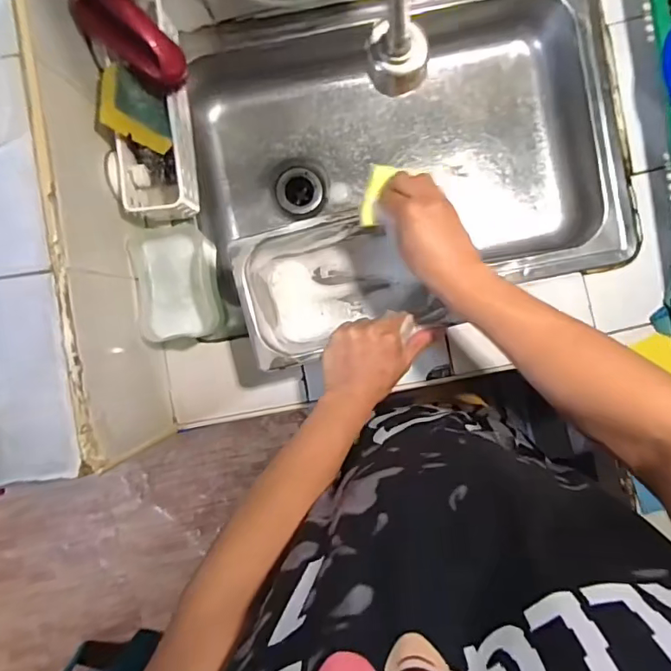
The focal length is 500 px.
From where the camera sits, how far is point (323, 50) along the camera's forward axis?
739 millimetres

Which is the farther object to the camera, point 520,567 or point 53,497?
point 53,497

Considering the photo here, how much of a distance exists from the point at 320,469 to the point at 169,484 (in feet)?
4.063

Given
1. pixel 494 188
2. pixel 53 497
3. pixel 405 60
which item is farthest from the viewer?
pixel 53 497

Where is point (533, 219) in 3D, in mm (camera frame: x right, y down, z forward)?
(301, -177, 739)

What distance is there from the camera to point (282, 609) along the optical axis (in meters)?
0.311

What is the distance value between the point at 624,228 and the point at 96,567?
1.774 metres

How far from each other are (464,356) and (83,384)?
464 millimetres

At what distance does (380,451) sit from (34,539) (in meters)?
1.593

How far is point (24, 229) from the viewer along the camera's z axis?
1.604 feet

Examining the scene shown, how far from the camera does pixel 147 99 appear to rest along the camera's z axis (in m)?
0.565

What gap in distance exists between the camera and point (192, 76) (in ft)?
2.354

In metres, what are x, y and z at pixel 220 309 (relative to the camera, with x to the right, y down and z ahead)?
(-0.155, -0.036, 0.676)

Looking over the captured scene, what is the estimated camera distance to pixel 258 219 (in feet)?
2.512

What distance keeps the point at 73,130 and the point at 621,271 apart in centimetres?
69.6

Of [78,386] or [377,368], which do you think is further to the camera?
[377,368]

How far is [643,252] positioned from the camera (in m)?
0.647

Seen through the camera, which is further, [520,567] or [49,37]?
[49,37]

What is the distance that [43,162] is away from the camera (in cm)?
48.0

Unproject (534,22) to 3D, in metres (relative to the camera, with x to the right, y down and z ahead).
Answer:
(0.291, -0.458, 0.706)

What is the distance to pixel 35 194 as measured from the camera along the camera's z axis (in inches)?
18.86

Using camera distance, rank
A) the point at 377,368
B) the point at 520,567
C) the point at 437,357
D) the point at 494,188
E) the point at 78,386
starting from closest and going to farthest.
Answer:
the point at 520,567, the point at 78,386, the point at 377,368, the point at 437,357, the point at 494,188

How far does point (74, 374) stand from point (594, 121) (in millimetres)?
698
